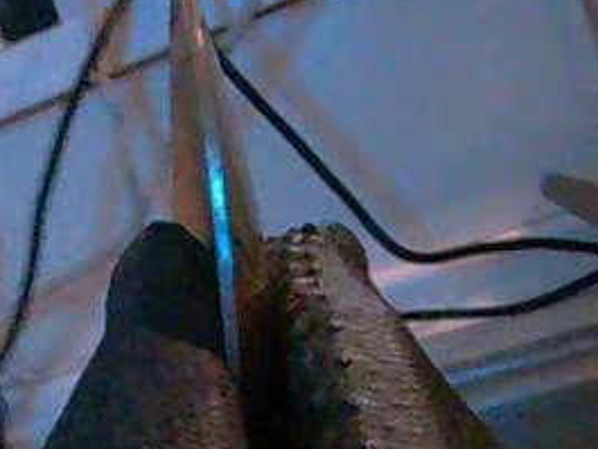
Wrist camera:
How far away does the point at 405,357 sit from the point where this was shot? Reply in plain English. As far as I can tell, the point at 405,357 is 7.4 cm from the camera.
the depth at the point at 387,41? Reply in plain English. The distance from the camera to the point at 387,41 is 48.8 cm.
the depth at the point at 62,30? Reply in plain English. The distance between the lens and the point at 62,30 is 49.6 cm.
